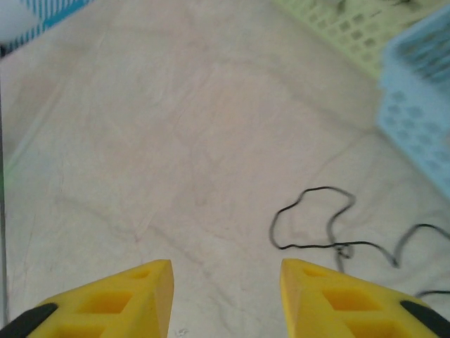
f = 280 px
the green basket located at column 360, row 27 horizontal offset from tool tip: 108 mm to the right
the blue basket located at column 415, row 110 horizontal offset from tool tip: 118 mm to the right
gripper advance to level with the blue basket located at column 415, row 110: 101 mm
forward distance from fingertips along the gripper's pointing direction to the green basket located at column 360, row 27: 178 mm
